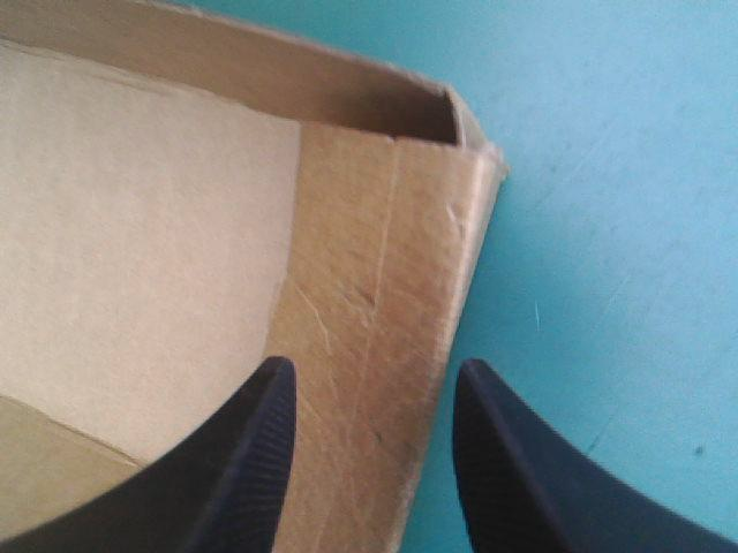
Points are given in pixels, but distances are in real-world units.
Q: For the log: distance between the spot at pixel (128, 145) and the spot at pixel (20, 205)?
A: Approximately 66 mm.
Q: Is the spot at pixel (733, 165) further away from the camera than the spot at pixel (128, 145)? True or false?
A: False.
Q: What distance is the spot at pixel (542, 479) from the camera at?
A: Approximately 76 mm.
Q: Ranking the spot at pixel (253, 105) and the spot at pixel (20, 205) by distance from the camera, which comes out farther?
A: The spot at pixel (20, 205).
